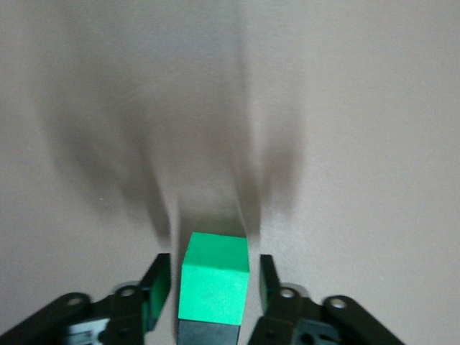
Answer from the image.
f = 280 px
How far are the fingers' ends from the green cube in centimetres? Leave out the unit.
3.6

